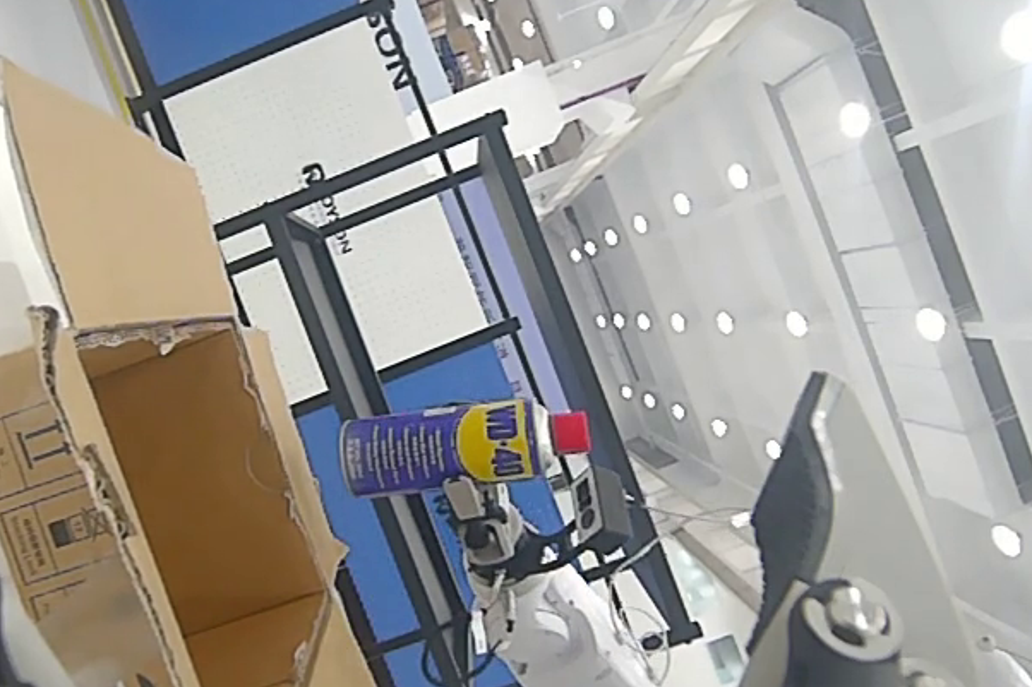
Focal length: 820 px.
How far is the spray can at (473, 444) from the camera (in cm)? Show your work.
Physical span ≈ 19.7 cm
Edges: (340, 461), (588, 430)
Span in the image = √((588 - 340)² + (461 - 430)²) = 250 px
Depth = focal length · physical span / span in the image = 820 · 19.7 / 250 = 64.6 cm
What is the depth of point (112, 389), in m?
0.597
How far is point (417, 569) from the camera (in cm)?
119.1
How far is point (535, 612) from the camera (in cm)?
69.9
